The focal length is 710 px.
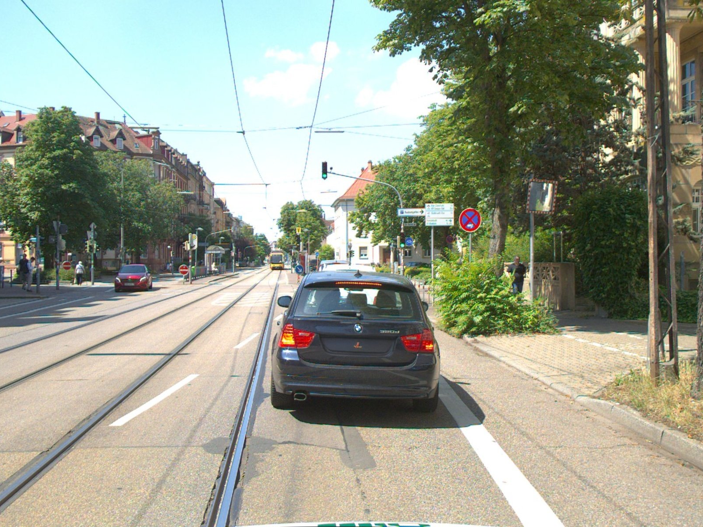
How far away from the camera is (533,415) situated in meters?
7.54

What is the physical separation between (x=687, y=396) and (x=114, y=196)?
61589mm

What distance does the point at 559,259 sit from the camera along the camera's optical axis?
23214 millimetres

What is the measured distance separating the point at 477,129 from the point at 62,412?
11.8 meters

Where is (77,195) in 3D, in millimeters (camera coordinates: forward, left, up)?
(56151, 21831, 5156)

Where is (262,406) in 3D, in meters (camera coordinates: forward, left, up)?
(7.55, 0.95, -1.45)

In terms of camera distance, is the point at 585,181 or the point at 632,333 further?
the point at 585,181

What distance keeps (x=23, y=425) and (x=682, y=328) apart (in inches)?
282

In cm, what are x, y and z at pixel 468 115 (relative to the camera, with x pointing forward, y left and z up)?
(1871, -308, 371)

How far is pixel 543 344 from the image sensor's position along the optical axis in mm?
13889

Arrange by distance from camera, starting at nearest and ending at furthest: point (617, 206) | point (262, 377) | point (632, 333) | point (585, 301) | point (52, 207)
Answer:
1. point (262, 377)
2. point (632, 333)
3. point (617, 206)
4. point (585, 301)
5. point (52, 207)

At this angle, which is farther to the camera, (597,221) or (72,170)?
(72,170)

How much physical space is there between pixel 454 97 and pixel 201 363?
911cm

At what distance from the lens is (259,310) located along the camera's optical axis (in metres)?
22.5

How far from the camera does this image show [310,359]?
6.76 m

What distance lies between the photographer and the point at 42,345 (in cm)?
1316

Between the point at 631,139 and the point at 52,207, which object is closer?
the point at 631,139

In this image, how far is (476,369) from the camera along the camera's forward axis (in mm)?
11014

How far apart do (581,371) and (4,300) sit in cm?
2882

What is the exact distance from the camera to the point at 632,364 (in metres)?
11.0

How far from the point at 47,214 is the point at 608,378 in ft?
186

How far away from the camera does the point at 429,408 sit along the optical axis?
7.38m

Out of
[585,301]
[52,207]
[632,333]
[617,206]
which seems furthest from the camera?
[52,207]
